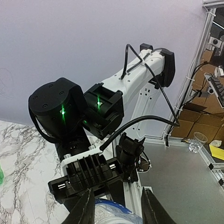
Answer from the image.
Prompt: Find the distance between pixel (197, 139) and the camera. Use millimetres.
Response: 726 mm

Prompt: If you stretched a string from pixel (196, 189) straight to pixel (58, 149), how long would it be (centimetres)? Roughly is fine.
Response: 59 cm

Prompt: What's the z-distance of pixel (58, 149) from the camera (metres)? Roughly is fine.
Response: 0.23 m

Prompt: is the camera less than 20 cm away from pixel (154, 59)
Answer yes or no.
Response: No

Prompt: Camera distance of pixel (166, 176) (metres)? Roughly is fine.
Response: 0.58 m

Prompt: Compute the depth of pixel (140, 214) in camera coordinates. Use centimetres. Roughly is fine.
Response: 41 cm

